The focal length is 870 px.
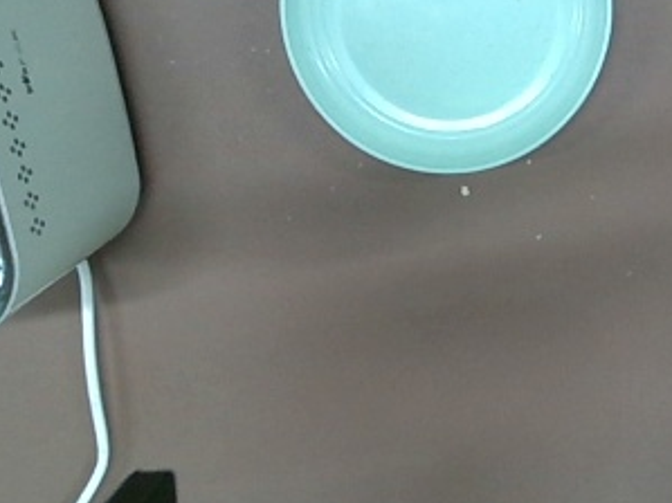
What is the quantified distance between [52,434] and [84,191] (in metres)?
0.237

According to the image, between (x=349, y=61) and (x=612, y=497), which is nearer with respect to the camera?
(x=349, y=61)

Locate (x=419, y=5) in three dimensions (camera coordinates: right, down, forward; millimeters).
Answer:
(51, -151, 523)

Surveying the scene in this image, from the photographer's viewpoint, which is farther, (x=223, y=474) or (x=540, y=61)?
(x=223, y=474)

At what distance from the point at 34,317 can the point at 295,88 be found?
24.0 centimetres

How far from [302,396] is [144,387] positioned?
10.8cm

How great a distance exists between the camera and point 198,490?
666mm

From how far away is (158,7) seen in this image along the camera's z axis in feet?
1.823

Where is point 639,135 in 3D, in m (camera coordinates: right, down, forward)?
(0.194, -0.073, 0.533)

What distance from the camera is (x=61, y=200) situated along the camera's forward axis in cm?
47.8

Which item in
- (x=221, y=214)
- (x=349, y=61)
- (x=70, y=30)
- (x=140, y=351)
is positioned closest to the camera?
(x=70, y=30)

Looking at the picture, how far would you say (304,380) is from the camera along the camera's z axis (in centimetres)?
62.5

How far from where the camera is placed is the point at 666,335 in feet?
1.885

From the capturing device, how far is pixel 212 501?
66.8cm

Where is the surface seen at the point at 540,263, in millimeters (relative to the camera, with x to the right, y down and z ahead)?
(136, 9, 572)

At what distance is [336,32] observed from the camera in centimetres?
53.3

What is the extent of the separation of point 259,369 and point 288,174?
0.141 metres

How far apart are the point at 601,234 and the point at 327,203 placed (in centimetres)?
18.2

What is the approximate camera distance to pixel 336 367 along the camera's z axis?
24.35 inches

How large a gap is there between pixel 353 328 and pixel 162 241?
13.9cm

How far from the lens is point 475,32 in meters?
0.523

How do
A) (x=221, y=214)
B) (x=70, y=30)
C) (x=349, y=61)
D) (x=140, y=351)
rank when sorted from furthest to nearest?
(x=140, y=351) > (x=221, y=214) > (x=349, y=61) > (x=70, y=30)

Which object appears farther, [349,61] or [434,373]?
[434,373]
